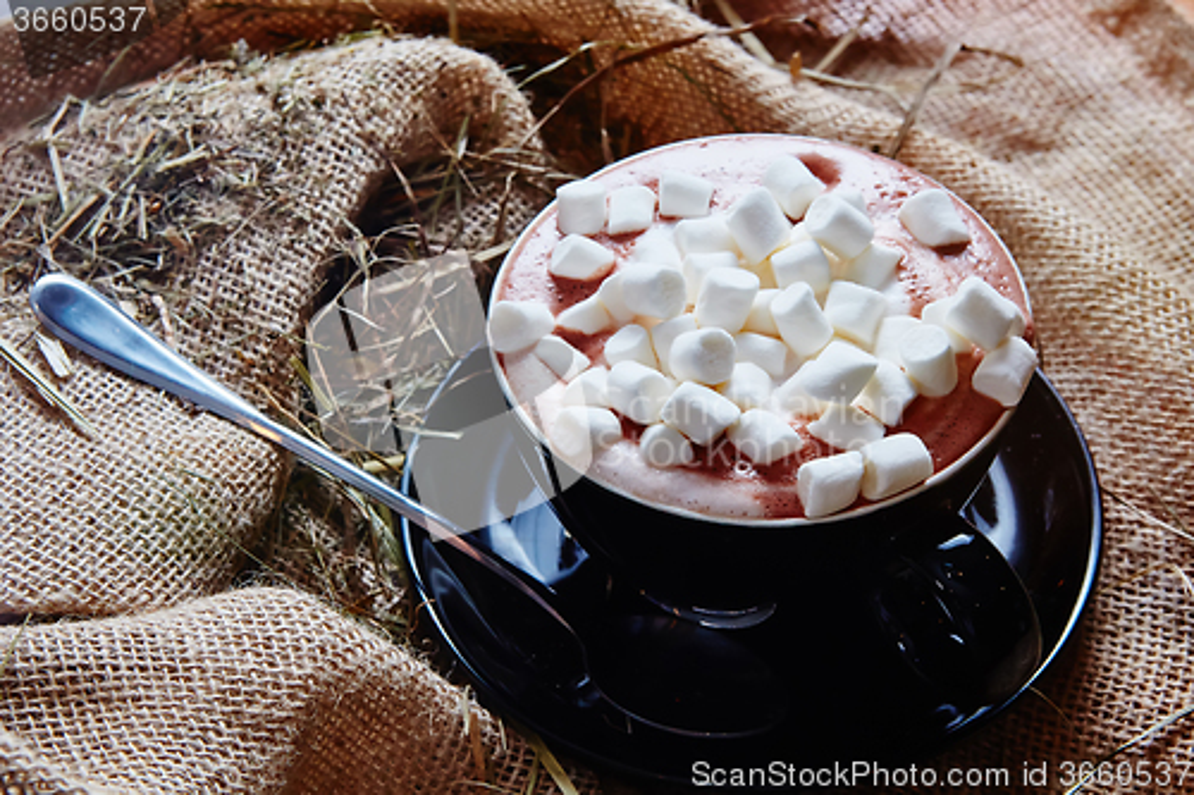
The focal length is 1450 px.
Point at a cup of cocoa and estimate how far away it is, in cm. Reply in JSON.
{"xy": [760, 364], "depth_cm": 28.4}
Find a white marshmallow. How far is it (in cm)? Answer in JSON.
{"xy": [846, 426], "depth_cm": 27.2}
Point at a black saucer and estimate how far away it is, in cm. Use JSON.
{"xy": [791, 643], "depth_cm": 32.2}
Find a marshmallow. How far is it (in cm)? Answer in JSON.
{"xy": [762, 438], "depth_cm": 27.1}
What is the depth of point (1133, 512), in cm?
35.6
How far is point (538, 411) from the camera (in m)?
0.28
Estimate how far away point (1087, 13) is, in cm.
45.8
